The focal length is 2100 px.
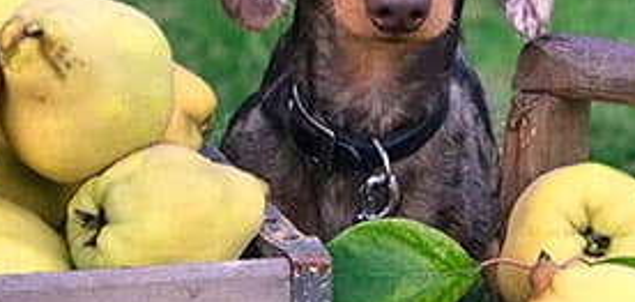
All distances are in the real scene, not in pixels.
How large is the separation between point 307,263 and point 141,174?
0.62 feet

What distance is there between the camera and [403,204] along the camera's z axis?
10.1ft

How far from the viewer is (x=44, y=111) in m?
2.08

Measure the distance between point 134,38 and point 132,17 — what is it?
0.13ft

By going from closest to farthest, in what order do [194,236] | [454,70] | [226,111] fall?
1. [194,236]
2. [454,70]
3. [226,111]

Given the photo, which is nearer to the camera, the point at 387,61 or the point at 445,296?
the point at 445,296

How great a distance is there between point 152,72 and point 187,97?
1.05ft

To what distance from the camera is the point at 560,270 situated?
2208 mm

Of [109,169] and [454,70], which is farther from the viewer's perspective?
[454,70]

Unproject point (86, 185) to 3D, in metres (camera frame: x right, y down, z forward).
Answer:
(-0.24, 0.04, 2.13)

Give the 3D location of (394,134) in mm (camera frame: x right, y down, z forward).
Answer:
(113, -24, 3089)

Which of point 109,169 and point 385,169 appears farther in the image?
point 385,169

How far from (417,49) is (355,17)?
25cm

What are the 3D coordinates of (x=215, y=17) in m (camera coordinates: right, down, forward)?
(-0.28, -0.37, 5.77)

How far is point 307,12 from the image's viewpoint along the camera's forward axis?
3.12 m

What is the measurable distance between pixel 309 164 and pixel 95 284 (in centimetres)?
108

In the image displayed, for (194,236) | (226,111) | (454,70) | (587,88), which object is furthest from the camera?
(226,111)

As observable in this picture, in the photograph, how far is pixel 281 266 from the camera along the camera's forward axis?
2070 millimetres

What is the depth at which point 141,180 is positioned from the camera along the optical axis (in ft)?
6.87

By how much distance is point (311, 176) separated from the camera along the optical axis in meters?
3.06

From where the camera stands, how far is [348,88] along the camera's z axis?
3.10 m

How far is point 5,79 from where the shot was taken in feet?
6.86

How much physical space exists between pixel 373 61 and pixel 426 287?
854 mm
